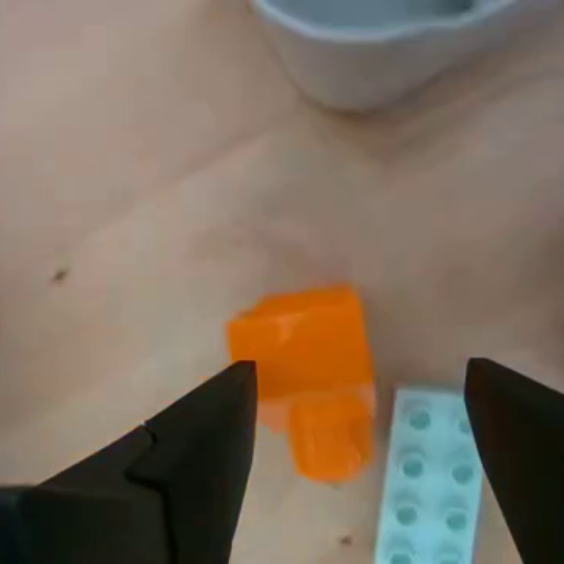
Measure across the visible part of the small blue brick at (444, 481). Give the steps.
Physical span ~ 3.1 cm
Opposite edges: (386, 474), (479, 486)
Span in pixels = sqrt((479 - 386)**2 + (486 - 474)**2) = 94 px
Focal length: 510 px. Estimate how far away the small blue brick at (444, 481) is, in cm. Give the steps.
Depth = focal length * physical span / span in pixels = 510 * 3.1 / 94 = 16.8 cm
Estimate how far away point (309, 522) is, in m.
0.180
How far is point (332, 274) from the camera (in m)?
0.172
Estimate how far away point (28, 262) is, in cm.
18.0
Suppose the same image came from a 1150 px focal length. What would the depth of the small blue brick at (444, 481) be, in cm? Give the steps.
Depth = focal length * physical span / span in pixels = 1150 * 3.1 / 94 = 37.9 cm
